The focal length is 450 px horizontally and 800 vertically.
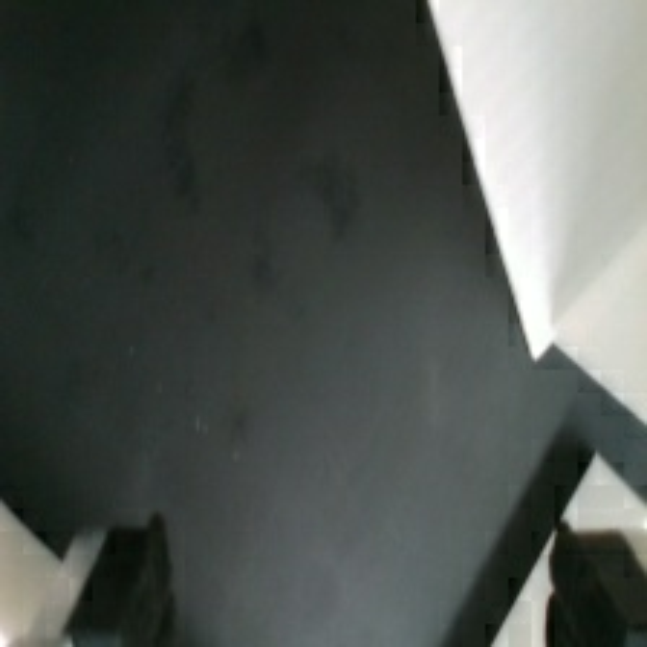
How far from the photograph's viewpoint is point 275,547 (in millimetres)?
183

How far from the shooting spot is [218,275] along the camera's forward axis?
0.17m

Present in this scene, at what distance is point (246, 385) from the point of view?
0.17 meters

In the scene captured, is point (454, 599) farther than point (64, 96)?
Yes

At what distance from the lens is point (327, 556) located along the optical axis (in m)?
0.19

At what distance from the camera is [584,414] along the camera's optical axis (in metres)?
0.19

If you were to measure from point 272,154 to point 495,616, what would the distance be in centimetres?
14.6

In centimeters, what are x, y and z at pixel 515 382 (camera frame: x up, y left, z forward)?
(-1.5, -7.6, 18.5)

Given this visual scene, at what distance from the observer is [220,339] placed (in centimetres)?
16.8

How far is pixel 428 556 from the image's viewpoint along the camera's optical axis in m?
0.19

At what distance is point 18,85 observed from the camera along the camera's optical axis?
0.487ft

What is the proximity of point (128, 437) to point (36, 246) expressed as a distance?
0.158ft

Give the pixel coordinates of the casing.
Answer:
(564,177)

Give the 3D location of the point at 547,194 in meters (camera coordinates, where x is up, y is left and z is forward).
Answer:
(0.027, -0.084, 0.175)

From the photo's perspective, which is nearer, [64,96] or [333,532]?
[64,96]

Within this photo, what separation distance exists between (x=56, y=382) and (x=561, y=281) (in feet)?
0.63

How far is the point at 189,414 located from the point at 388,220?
0.279ft
